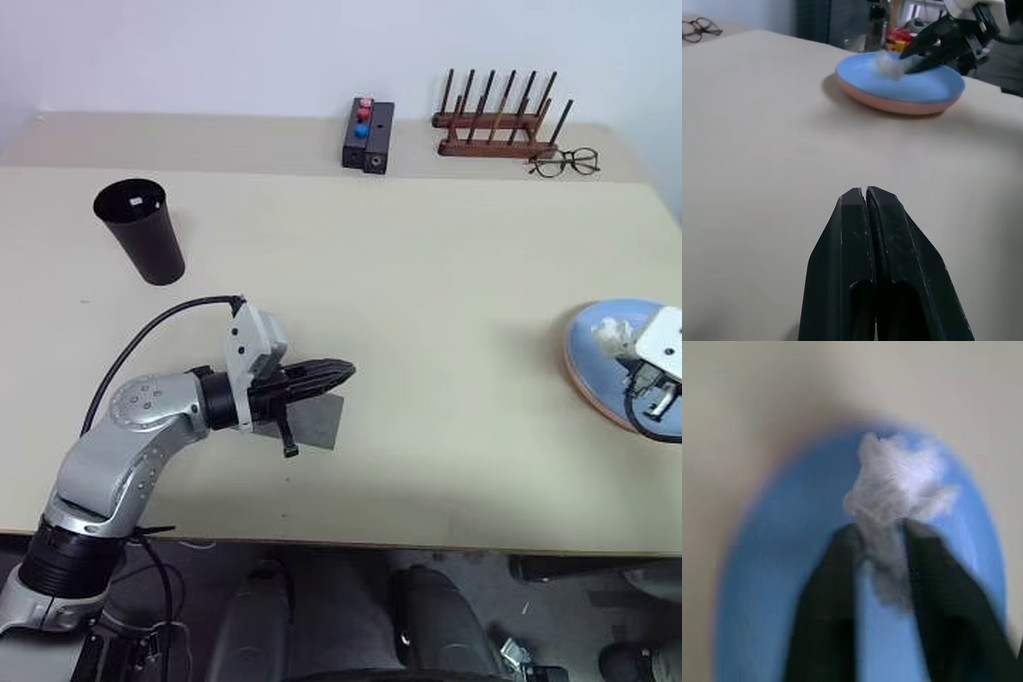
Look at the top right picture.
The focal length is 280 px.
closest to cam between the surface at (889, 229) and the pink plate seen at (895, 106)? It's the surface at (889, 229).
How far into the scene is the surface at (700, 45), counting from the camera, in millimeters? 522 millimeters, roughly.
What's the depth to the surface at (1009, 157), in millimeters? I'd say 331 millimeters.
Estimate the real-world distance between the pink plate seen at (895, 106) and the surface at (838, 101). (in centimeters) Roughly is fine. Close to 8 centimeters.
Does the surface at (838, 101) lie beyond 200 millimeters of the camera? yes
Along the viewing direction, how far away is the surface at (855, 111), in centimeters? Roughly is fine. 37 centimeters.
